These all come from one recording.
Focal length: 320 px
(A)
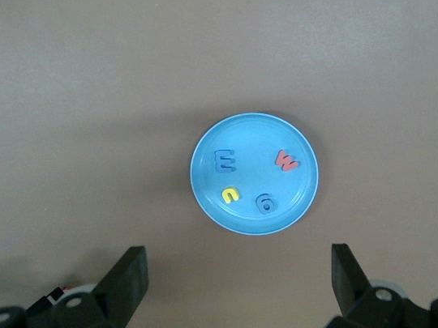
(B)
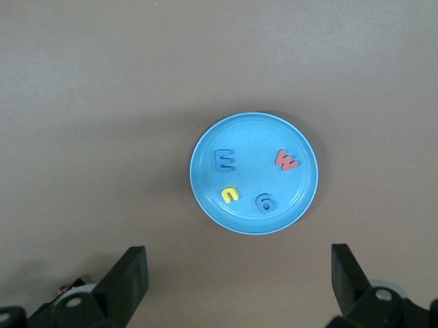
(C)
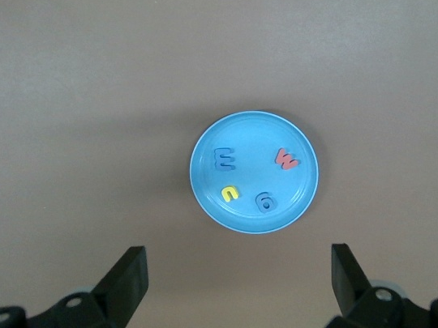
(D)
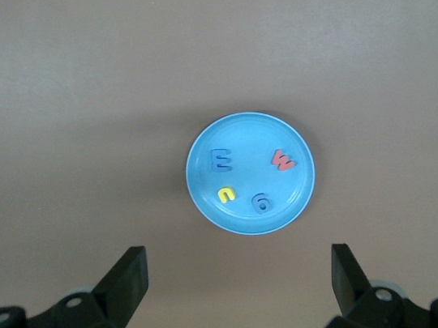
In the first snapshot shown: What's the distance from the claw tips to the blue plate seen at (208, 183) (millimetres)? 350
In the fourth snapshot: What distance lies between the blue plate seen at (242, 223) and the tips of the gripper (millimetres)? 356
